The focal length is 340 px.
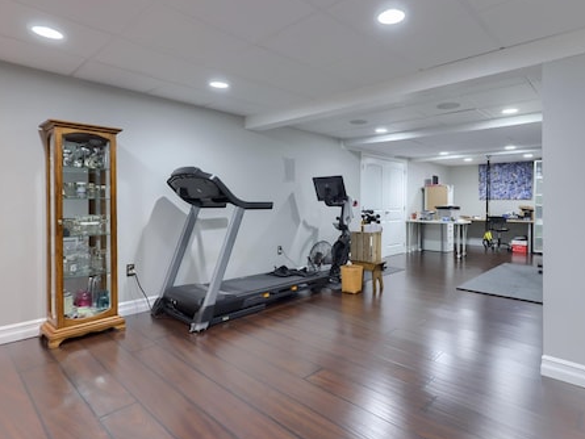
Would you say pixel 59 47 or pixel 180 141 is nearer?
pixel 59 47

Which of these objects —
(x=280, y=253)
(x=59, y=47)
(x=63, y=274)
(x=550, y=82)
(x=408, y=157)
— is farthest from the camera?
(x=408, y=157)

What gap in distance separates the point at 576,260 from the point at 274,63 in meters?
2.71

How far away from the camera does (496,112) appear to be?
394 centimetres

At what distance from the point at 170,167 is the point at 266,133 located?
1508mm

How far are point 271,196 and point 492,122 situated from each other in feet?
10.9

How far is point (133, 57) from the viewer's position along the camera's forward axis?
286 centimetres

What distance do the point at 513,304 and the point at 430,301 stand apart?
94 cm

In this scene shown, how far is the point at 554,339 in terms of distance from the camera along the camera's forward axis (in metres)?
2.22

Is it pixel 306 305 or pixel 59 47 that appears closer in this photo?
pixel 59 47

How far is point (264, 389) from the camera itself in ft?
7.54

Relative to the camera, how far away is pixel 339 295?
180 inches

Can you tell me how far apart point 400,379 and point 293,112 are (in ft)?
10.2

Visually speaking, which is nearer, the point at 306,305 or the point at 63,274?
the point at 63,274

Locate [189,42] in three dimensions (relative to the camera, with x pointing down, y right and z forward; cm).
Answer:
(-131, -74, 254)

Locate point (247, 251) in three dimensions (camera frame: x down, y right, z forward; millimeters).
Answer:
(431, -587, 4880)

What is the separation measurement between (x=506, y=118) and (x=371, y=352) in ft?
11.8

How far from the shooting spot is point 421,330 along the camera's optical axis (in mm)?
3132

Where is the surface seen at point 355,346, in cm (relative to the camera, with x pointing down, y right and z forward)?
(106, 55, 289)

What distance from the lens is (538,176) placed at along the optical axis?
6983 millimetres

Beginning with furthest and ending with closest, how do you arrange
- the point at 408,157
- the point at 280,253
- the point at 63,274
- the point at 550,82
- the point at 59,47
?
the point at 408,157 → the point at 280,253 → the point at 63,274 → the point at 59,47 → the point at 550,82

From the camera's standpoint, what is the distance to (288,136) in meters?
5.31

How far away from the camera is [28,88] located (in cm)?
325
